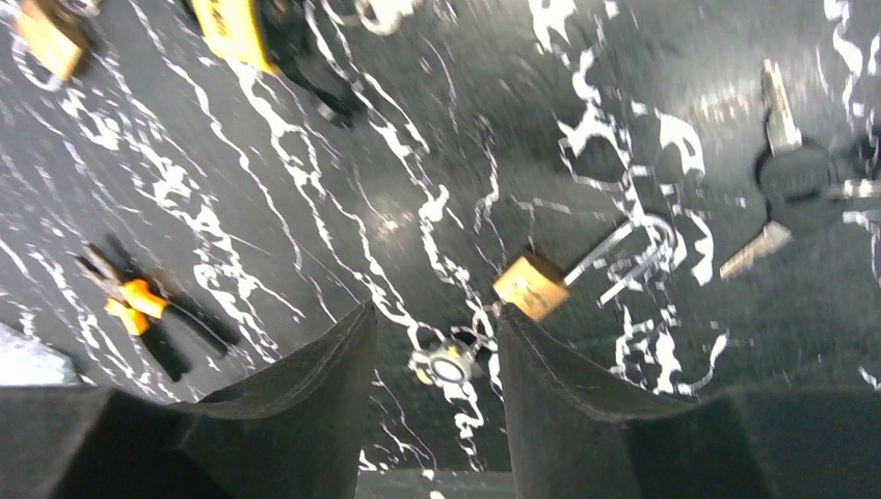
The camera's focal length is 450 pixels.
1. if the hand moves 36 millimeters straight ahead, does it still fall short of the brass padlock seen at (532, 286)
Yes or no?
yes
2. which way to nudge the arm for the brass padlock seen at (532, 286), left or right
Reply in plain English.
In this image, the brass padlock seen at (532, 286) sits on the gripper's right.
